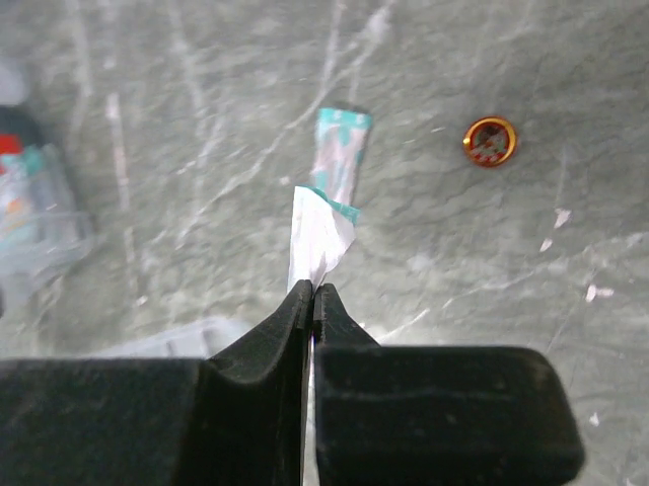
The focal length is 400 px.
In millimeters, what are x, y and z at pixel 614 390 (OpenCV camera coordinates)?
(143, 76, 200)

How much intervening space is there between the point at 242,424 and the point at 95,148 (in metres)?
0.372

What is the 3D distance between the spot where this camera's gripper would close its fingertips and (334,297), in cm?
2.8

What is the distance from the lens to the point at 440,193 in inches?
8.87

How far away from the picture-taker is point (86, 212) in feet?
1.188

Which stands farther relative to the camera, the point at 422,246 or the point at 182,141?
the point at 182,141

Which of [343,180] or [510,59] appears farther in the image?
[343,180]

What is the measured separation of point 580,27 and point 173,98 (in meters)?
0.265

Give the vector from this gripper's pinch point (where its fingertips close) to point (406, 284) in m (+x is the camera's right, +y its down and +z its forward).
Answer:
(0.048, 0.010, 0.091)

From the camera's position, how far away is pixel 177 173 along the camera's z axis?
1.012 ft

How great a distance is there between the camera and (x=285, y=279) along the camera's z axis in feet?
0.909

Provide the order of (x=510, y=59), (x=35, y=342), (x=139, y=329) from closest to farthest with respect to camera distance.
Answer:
(x=510, y=59), (x=139, y=329), (x=35, y=342)

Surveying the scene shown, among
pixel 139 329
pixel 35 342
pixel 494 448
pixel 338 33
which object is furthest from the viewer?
pixel 35 342

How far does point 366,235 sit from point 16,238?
280 millimetres

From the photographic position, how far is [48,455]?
29 mm

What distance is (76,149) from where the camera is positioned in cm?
35.8

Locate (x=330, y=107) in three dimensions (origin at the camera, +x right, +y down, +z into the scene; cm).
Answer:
(-0.1, -8.2, 24.8)

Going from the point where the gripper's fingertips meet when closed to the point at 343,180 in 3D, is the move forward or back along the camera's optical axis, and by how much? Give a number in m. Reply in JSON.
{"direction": "forward", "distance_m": 0.095}

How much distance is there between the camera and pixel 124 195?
1.109 feet

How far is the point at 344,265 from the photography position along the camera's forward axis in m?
0.256

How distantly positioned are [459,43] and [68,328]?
428 mm

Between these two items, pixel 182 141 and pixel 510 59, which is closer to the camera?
pixel 510 59

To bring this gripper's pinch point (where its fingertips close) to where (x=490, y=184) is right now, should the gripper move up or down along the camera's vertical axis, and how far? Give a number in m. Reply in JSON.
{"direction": "up", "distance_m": 0.047}

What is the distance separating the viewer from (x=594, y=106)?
7.47 inches

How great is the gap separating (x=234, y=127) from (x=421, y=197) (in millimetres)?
142

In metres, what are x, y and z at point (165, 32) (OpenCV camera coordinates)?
(-0.126, -0.157, 0.298)

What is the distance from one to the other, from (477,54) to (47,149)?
373 mm
